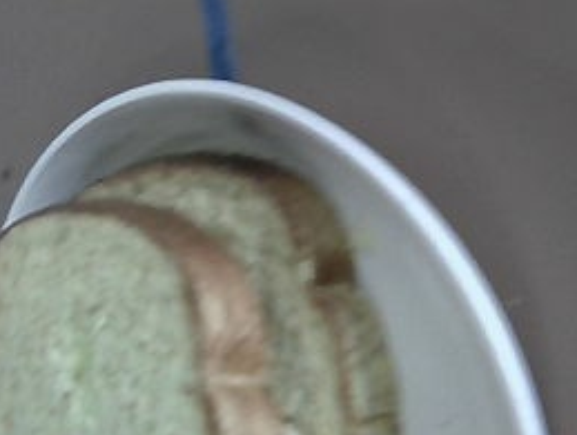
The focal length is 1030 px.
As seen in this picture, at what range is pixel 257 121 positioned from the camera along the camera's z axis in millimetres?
260

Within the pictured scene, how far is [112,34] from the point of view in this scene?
0.32 m

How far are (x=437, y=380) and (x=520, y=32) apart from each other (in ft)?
0.29

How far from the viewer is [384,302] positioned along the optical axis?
0.27 meters

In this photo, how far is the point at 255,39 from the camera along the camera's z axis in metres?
0.29

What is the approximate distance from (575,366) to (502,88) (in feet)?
0.22

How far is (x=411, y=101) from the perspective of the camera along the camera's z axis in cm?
25.8

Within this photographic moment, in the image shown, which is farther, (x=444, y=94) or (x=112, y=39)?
(x=112, y=39)

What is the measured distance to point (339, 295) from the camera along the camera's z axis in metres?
0.26

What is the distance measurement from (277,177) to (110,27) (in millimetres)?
91

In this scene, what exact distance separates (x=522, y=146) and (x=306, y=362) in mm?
75

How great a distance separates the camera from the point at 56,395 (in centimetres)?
27.3

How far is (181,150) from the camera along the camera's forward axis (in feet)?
0.94

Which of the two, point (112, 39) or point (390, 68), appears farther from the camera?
point (112, 39)

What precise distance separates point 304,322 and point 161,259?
1.64 inches

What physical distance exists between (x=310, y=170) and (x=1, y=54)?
0.487 ft

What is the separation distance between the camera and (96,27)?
0.33 m

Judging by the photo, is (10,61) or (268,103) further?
(10,61)

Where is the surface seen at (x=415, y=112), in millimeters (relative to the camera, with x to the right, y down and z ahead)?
(32, -26, 258)

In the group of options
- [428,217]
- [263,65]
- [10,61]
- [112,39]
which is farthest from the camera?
[10,61]

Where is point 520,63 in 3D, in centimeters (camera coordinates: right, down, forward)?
(5.4, -3.6, 23.8)

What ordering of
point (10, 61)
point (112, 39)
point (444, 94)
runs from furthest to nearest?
point (10, 61), point (112, 39), point (444, 94)

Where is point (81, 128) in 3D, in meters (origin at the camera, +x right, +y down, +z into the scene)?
(-0.059, -0.025, 0.291)
